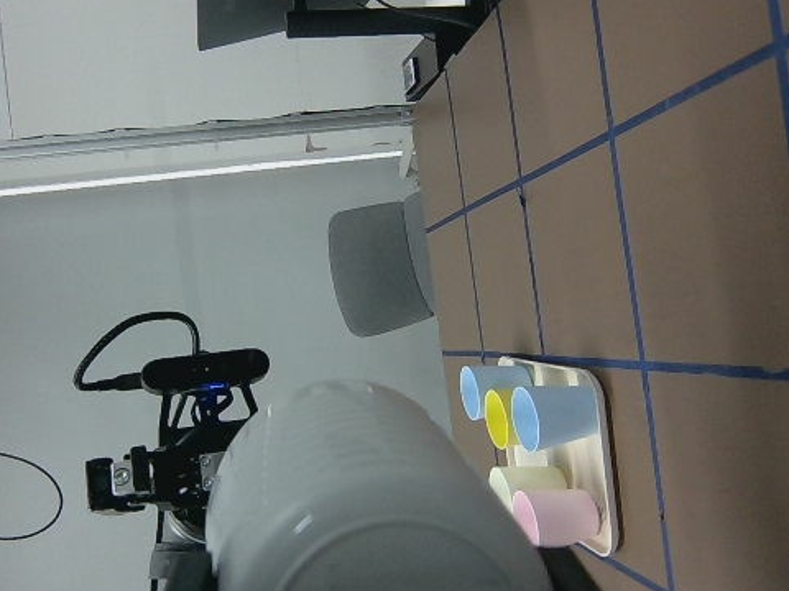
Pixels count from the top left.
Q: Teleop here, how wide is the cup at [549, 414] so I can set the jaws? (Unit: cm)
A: I'd say 6.6 centimetres.
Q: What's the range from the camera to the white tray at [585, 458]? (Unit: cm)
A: The depth is 91.7 centimetres.
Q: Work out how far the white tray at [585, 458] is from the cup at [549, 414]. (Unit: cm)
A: About 11.1 centimetres.
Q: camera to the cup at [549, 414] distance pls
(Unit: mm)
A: 850 millimetres, roughly.
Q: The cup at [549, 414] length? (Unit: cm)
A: I make the cup at [549, 414] about 9.9 centimetres.
